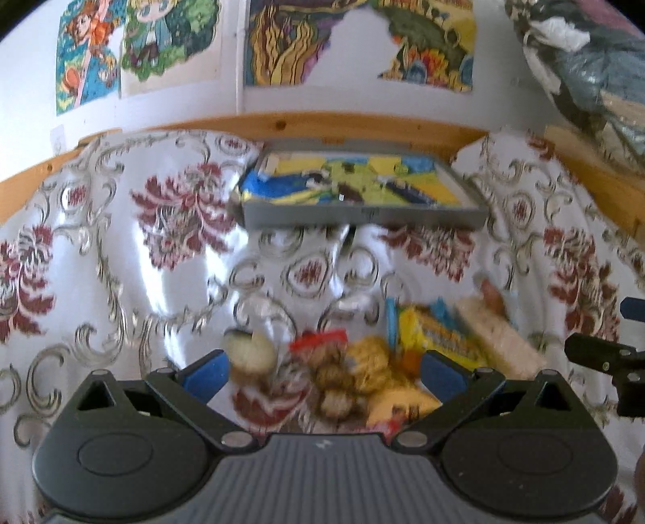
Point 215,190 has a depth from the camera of 39.3 centimeters.
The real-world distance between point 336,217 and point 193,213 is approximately 19.1 centimeters.
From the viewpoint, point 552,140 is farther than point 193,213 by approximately 18.3 centimeters.
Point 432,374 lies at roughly 11.6 centimeters from the camera.
